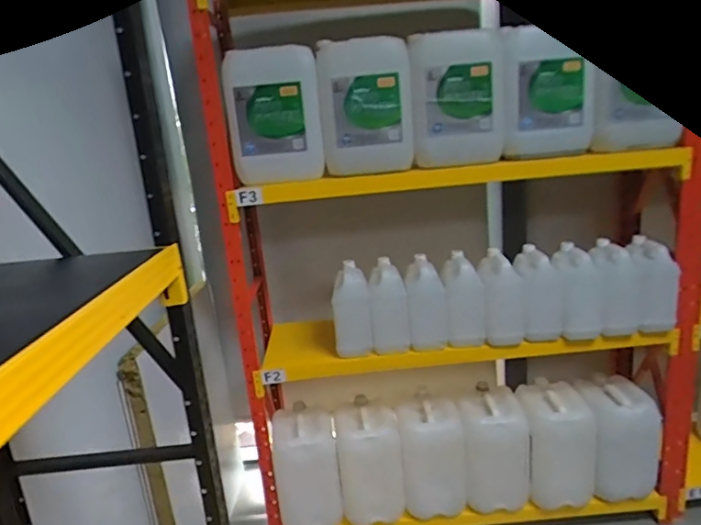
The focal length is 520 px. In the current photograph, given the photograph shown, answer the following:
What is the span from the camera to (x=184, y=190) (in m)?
2.21

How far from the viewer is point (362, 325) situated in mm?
1731

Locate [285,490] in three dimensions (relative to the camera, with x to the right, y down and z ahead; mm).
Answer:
(-233, 823, 1875)

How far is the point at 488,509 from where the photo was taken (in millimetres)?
1962

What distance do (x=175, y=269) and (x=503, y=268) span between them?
119.7 centimetres

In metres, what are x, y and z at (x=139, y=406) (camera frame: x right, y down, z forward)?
(-0.636, 0.432, 1.563)

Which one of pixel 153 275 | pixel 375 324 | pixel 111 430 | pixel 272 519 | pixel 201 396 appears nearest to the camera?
pixel 153 275

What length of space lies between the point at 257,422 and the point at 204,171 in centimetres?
98.5

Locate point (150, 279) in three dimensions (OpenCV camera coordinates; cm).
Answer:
(-26.5, 2.2, 68.7)

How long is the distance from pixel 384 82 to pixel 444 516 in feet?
5.19

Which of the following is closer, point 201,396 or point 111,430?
point 201,396

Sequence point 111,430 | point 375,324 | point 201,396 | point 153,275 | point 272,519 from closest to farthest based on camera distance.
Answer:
point 153,275 → point 201,396 → point 111,430 → point 375,324 → point 272,519

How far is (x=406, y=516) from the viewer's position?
1.97m

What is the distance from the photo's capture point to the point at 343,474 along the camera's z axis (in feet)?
6.19

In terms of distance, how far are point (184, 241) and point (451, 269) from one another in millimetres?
1190

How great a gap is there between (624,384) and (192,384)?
172.1 centimetres

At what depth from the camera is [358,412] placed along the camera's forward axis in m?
1.93

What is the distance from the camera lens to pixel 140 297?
651 mm

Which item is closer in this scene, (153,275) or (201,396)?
(153,275)

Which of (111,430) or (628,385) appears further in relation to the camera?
(628,385)

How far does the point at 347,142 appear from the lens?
1546mm

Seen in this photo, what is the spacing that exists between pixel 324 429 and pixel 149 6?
1733 millimetres

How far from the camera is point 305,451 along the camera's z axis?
6.074 feet
